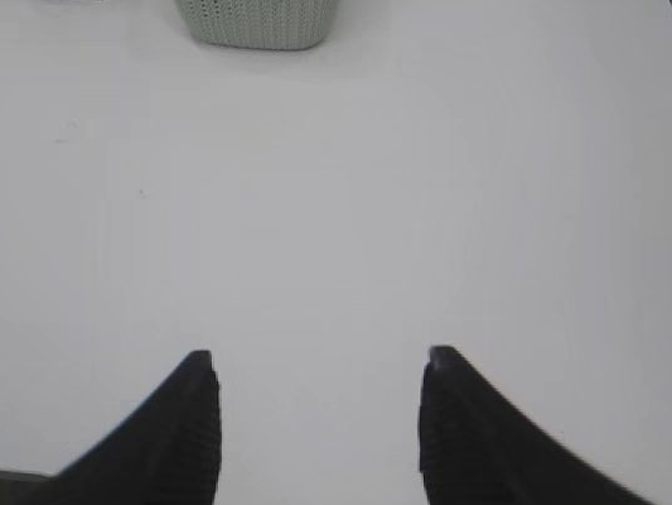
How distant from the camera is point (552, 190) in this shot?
1.499 ft

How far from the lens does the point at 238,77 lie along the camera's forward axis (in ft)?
1.679

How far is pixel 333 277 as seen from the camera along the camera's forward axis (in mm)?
401

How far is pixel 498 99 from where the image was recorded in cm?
51.2

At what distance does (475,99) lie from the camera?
51.1 cm

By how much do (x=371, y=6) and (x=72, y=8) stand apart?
0.896 ft

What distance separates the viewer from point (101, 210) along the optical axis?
0.423 meters

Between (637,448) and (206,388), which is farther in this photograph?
(637,448)

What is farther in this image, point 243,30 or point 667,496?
point 243,30

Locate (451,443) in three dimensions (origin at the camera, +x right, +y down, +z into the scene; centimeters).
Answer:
(1.8, 3.0, 9.9)

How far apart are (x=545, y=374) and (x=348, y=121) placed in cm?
23.9

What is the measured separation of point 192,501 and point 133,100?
446 mm

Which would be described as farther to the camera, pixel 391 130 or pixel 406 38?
pixel 406 38

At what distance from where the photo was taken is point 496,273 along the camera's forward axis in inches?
16.15

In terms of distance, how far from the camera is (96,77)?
50.1 cm

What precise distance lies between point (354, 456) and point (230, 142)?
25.1 centimetres

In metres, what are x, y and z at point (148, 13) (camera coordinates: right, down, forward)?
(-0.171, -0.217, 0.557)

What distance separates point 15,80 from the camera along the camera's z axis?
1.620ft

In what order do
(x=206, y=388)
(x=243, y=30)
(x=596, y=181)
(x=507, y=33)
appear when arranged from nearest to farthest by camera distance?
(x=206, y=388)
(x=596, y=181)
(x=243, y=30)
(x=507, y=33)

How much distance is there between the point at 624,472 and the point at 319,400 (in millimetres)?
168

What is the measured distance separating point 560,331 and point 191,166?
277 mm

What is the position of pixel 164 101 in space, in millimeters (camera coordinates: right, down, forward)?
(-137, -120, 490)

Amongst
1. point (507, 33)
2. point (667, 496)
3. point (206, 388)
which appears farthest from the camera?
point (507, 33)
